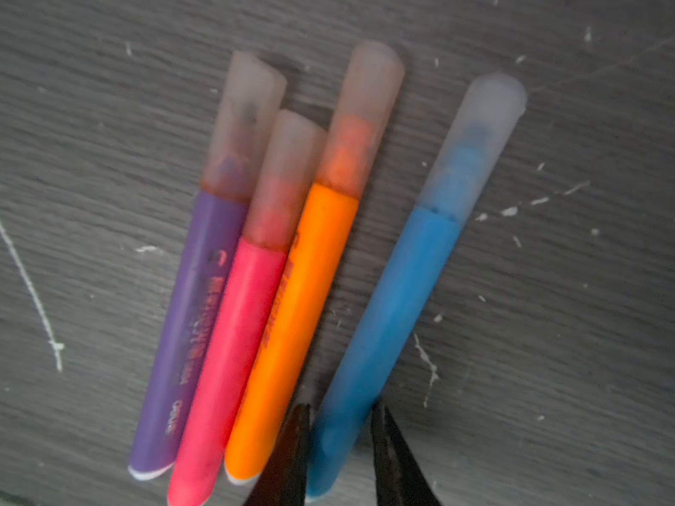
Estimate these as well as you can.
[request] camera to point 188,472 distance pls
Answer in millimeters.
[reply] 97 mm
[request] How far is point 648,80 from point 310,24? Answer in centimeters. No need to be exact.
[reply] 10 cm
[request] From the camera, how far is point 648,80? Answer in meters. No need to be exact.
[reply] 0.08 m
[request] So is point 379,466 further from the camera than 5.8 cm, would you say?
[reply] yep
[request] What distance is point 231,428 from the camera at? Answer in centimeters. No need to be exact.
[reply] 10 cm
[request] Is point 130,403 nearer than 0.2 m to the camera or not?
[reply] yep
